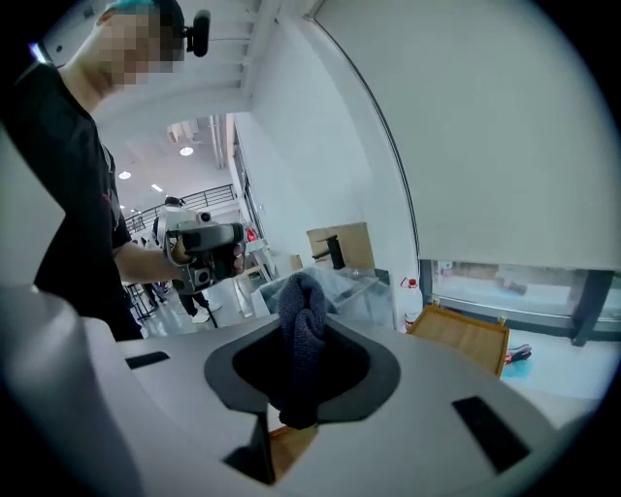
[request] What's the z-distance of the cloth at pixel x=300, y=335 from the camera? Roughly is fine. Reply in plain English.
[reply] The cloth at pixel x=300, y=335 sits about 8cm away.
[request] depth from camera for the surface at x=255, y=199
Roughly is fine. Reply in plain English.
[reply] It's about 269cm away.
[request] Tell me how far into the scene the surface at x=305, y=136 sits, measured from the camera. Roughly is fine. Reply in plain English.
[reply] 82cm from the camera.
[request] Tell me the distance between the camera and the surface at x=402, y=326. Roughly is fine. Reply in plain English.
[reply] The camera is 63cm from the surface at x=402, y=326.
